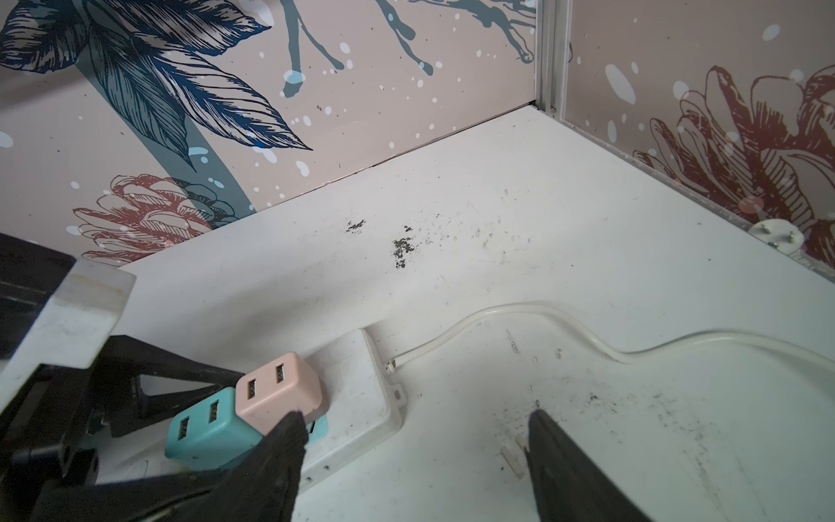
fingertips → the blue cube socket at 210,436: 15cm.
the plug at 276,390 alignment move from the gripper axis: Left 8cm; down 6cm.
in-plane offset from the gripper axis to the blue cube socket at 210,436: Left 12cm; down 8cm.
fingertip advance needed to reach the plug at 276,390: 6cm.
